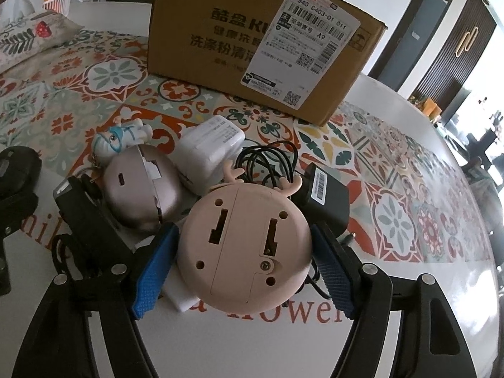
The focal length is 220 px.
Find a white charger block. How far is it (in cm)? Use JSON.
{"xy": [212, 149], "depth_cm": 13.1}
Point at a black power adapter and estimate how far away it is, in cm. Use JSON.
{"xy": [325, 198], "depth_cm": 15.1}
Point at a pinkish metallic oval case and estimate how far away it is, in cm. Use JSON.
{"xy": [142, 194], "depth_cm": 11.7}
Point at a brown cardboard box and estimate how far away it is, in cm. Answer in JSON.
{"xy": [252, 38], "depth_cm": 18.7}
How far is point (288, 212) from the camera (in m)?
0.109
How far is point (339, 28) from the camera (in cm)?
15.9
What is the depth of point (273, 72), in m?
0.210
